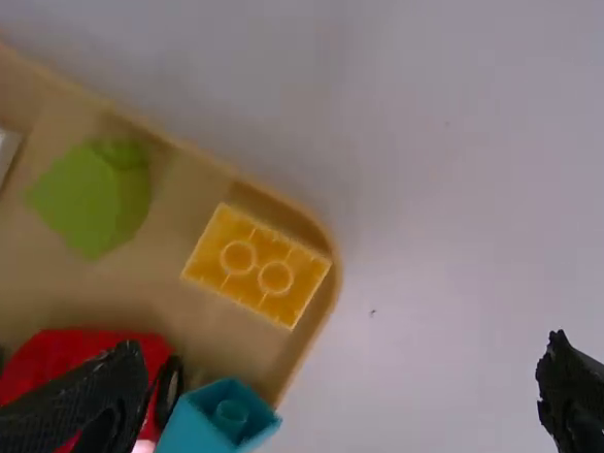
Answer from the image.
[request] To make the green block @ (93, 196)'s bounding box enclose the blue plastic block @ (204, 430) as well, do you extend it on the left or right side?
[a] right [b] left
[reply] [a] right
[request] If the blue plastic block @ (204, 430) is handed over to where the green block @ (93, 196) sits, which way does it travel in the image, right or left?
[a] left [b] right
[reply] [a] left
